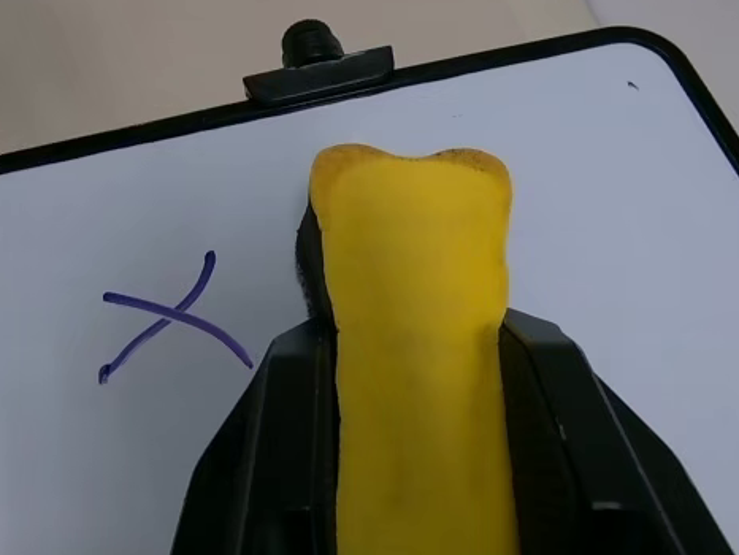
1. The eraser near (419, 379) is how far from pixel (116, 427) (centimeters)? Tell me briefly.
Close to 5.4cm.
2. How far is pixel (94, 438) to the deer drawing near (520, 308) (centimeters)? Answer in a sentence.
I can't find the deer drawing in this picture.
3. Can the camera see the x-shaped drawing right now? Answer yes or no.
yes
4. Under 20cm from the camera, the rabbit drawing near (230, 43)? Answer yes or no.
I don't see a rabbit drawing.
